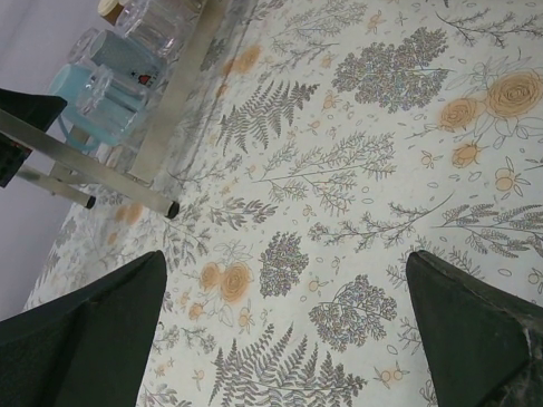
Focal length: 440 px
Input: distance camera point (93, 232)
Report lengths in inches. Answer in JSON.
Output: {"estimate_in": 27}
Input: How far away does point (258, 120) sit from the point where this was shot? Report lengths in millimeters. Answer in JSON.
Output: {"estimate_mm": 514}
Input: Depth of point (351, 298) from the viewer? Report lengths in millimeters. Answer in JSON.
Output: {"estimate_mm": 332}
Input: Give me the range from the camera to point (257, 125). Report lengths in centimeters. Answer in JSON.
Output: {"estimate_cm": 51}
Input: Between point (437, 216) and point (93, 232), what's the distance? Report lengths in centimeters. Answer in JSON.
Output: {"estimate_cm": 56}
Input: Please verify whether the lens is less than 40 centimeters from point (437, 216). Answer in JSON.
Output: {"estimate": true}
